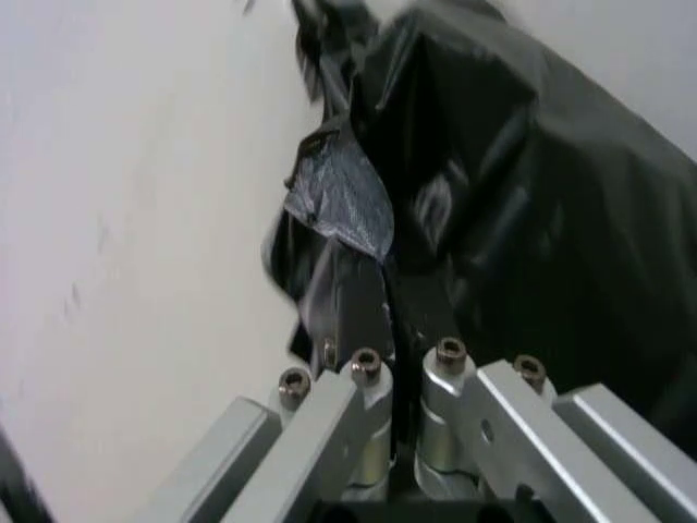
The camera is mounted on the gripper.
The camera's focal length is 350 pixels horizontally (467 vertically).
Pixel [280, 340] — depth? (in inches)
The range from the camera to pixel [280, 340] is 14.2 in.
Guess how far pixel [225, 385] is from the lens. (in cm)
The depth of pixel [225, 385] is 40.2 cm.
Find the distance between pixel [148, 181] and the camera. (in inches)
Pixel [148, 181] lies at roughly 15.2 in from the camera.
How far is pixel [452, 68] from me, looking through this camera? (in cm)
Measured from the camera, pixel [452, 68] is 16.2 cm away.
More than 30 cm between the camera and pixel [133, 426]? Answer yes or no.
yes
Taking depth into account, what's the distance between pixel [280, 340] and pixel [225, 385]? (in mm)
The distance of pixel [280, 340] from pixel [225, 385] is about 93 mm.
